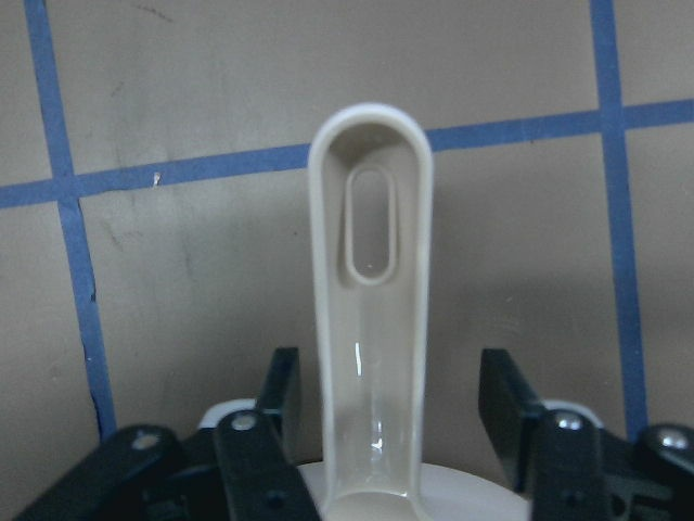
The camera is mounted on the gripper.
more remote of the point at (393, 331) and the point at (466, 315):
point at (466, 315)
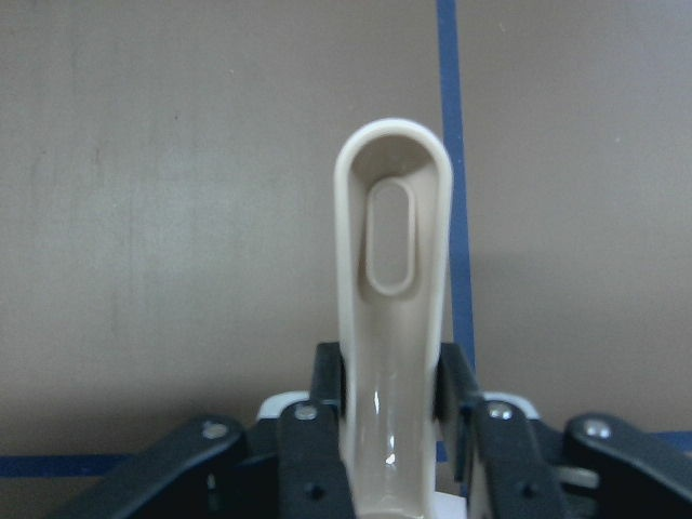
more remote of the point at (242, 452) and the point at (4, 158):
point at (4, 158)
